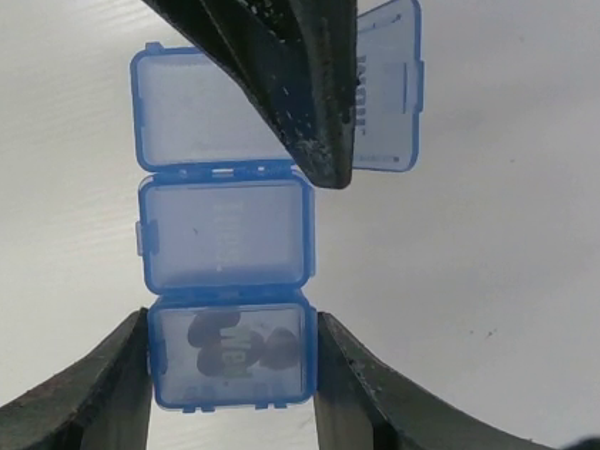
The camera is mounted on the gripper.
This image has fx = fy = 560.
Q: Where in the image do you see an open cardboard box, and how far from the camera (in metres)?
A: No open cardboard box in view.
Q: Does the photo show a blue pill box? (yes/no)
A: Yes.
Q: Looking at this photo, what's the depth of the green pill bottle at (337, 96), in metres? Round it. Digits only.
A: No green pill bottle in view.
